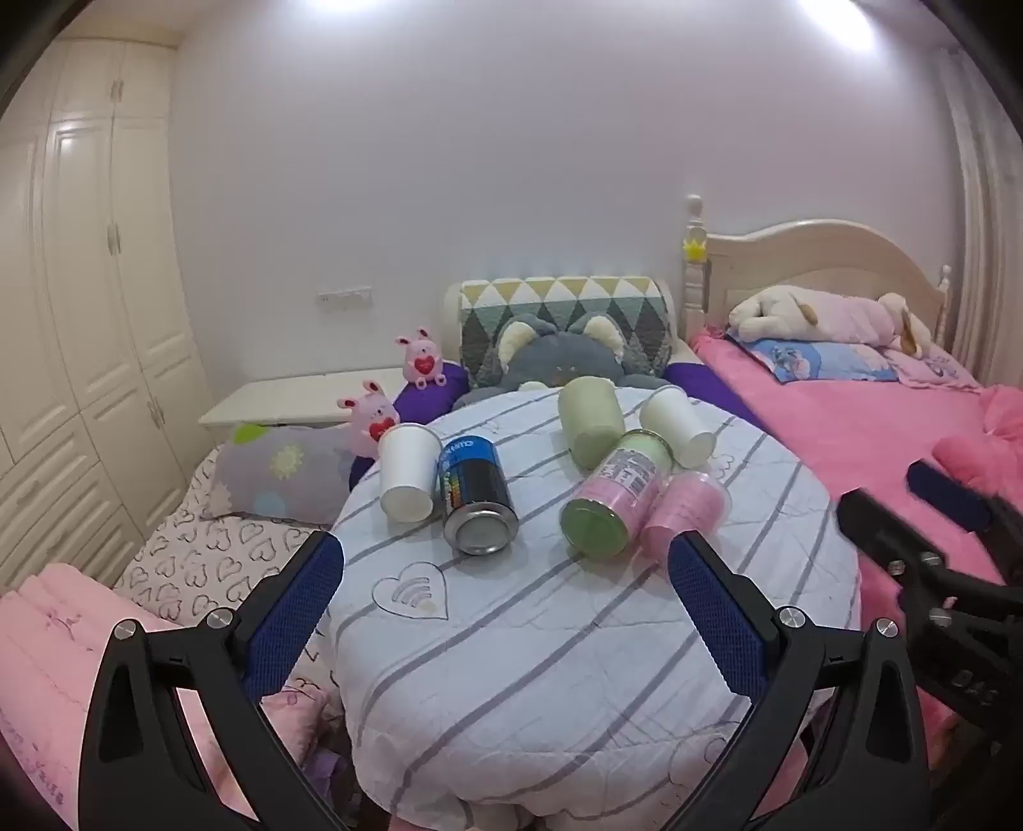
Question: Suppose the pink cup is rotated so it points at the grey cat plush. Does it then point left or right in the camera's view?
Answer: Left

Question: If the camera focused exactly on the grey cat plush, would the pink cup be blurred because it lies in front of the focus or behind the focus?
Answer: In front of the focus

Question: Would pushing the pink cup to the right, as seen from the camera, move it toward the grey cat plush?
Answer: No

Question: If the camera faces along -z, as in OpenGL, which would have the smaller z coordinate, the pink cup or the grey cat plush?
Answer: The grey cat plush

